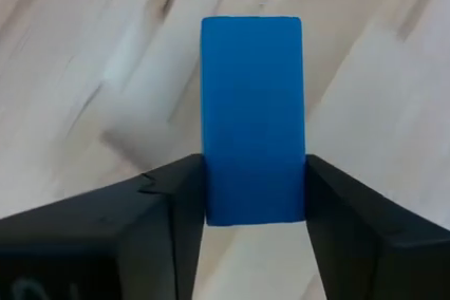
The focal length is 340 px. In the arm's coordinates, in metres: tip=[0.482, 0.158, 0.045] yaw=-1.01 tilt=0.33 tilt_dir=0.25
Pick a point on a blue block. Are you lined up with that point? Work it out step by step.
Blue block: pixel (251, 115)
Where the gripper would land: (251, 173)
Error right in the picture ≈ -0.001 m
Error up in the picture ≈ 0.019 m
Picture right, in the arm's axes = (cos(yaw), sin(yaw)) = (cos(-1.01), sin(-1.01)) = (0.532, -0.847)
Picture up, in the arm's axes = (-sin(yaw), cos(yaw)) = (0.847, 0.532)
Move = error right * picture right + error up * picture up = -0.001 * (0.532, -0.847) + 0.019 * (0.847, 0.532) = (0.016, 0.011) m
Goal = tip + move = (0.482, 0.158) + (0.016, 0.011) = (0.498, 0.169) m
Length of the move = sqrt(0.016^2 + 0.011^2) = 0.019 m
Lined up (within 0.02 m)? 0.019 < 0.02, so yes
